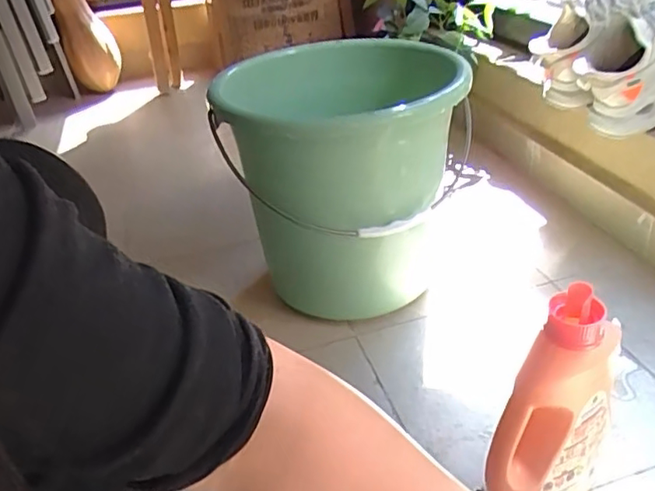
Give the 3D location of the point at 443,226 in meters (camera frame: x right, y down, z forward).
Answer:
(0.216, -0.035, 1.094)

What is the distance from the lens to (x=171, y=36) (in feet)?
5.887

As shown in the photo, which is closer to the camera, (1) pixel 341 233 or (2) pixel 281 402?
(2) pixel 281 402

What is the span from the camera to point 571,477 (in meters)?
0.533

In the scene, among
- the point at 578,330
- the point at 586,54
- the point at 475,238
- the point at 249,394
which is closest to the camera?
the point at 249,394

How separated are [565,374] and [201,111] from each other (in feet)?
4.941

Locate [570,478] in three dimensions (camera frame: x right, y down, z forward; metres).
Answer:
(0.220, 0.210, 0.533)

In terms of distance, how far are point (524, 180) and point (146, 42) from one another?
4.302ft

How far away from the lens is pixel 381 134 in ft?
2.169

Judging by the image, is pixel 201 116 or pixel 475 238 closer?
pixel 475 238

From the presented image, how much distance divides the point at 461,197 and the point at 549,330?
668 millimetres

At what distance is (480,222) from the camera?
106.2 centimetres

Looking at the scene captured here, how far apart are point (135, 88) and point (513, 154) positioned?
1.218m

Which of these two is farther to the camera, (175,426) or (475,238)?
(475,238)

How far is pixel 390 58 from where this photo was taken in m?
0.855

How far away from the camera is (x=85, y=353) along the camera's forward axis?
0.199 metres

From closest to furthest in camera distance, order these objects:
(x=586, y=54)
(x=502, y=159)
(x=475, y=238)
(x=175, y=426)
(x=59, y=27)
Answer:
(x=175, y=426) → (x=586, y=54) → (x=475, y=238) → (x=502, y=159) → (x=59, y=27)

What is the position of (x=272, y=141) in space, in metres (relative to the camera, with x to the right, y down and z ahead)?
(-0.062, -0.119, 0.671)

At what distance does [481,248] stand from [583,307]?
558 millimetres

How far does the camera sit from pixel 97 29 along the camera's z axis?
6.113ft

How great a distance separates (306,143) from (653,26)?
52.9 cm

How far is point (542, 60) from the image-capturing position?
968mm

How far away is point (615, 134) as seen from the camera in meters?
0.891
